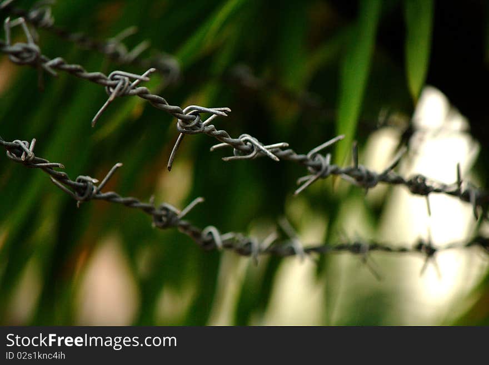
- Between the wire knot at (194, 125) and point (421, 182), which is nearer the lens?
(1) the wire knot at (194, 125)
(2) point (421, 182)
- (1)
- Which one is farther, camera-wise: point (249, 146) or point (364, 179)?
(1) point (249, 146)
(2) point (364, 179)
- (2)
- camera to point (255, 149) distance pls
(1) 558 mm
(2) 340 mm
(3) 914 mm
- (2)
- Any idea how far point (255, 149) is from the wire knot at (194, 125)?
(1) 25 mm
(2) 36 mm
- (2)
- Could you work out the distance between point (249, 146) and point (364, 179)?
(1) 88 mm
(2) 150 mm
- (1)
